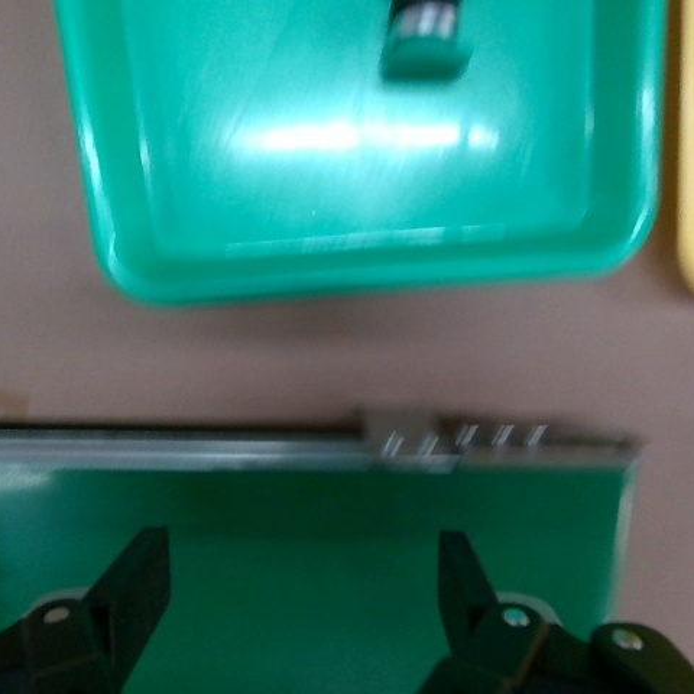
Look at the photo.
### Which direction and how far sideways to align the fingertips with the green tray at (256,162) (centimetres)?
3.0cm left

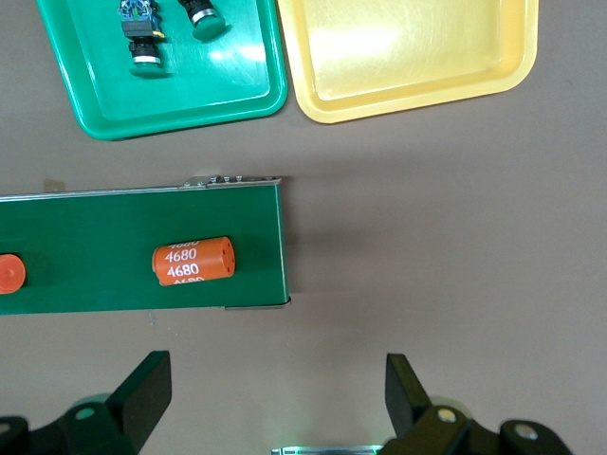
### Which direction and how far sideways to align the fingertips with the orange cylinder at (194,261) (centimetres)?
11.0cm left

